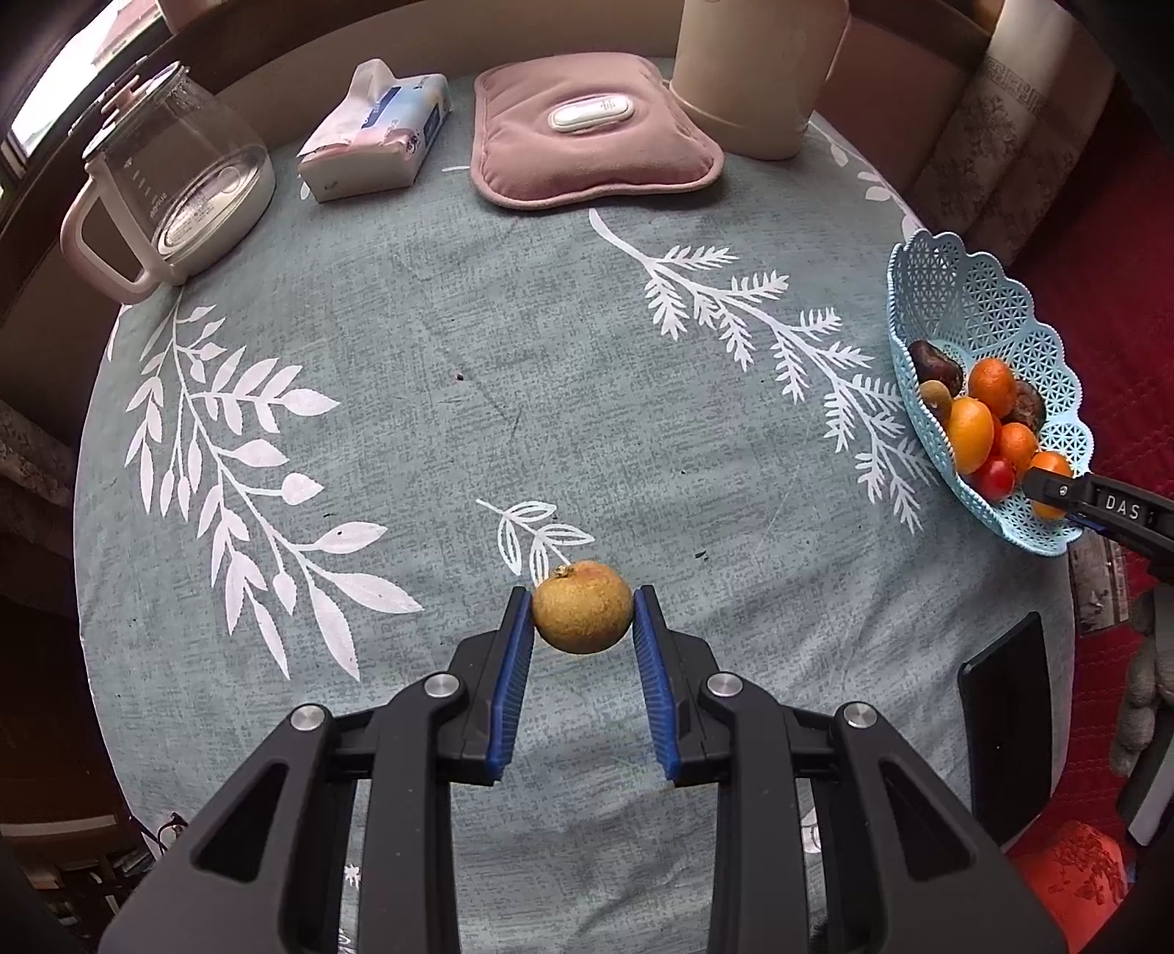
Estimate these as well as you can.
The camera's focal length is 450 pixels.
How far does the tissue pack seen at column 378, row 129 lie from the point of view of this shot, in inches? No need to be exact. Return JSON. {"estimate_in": 9}
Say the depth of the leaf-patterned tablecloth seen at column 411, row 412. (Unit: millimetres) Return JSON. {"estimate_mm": 219}
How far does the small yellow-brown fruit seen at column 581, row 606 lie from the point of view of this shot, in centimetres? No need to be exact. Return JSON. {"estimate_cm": 10}
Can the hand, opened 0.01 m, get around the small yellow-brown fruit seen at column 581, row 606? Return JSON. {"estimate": false}
